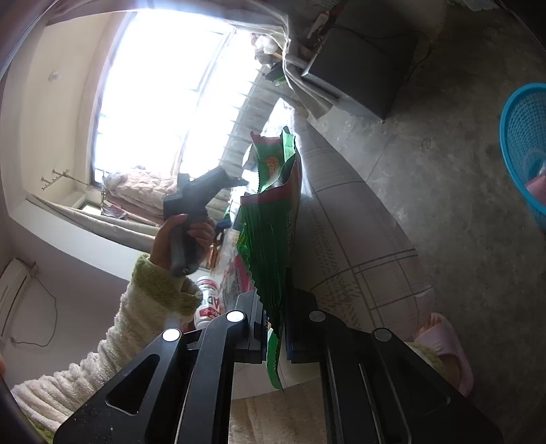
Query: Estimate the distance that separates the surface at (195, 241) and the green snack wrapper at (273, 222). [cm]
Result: 27.3 centimetres
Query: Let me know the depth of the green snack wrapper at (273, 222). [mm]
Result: 86 millimetres
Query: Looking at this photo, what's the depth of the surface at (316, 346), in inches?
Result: 2.7 inches
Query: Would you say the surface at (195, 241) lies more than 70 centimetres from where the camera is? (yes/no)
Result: no
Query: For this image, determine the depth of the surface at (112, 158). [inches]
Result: 76.6 inches
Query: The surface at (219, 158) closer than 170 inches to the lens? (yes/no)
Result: yes
